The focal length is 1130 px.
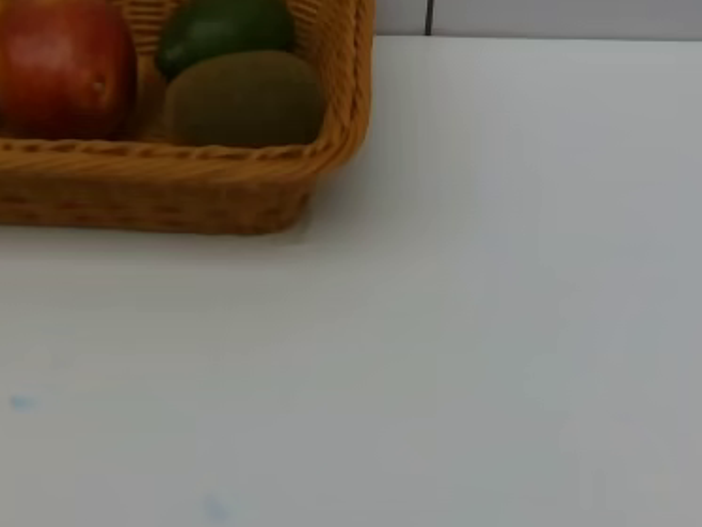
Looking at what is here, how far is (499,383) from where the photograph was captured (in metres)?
0.489

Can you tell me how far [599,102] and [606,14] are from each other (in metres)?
0.070

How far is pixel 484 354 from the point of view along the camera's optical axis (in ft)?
1.642

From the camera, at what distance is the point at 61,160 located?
489 mm

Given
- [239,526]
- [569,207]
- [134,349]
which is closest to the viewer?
[239,526]

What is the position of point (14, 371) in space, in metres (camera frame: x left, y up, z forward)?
(0.146, -0.047, 0.485)

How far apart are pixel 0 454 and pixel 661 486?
264mm

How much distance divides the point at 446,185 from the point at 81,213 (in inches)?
7.26

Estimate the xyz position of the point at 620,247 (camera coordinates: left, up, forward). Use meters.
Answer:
(-0.130, 0.007, 0.555)

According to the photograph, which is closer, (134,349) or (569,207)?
(134,349)

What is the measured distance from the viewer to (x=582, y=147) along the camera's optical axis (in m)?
0.612

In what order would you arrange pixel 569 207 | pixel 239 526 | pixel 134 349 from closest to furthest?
pixel 239 526, pixel 134 349, pixel 569 207

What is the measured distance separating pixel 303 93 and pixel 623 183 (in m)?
0.174

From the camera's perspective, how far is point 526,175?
59.4 cm

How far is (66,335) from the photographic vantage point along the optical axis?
1.645ft

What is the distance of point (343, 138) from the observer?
51.4 centimetres

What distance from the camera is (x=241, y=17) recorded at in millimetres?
583

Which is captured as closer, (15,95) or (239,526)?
(239,526)

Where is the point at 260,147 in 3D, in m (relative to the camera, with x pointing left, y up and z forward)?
(0.042, 0.054, 0.531)

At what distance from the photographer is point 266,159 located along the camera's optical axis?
50.6cm

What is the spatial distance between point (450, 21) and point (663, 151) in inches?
6.08

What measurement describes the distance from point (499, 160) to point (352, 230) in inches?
3.77
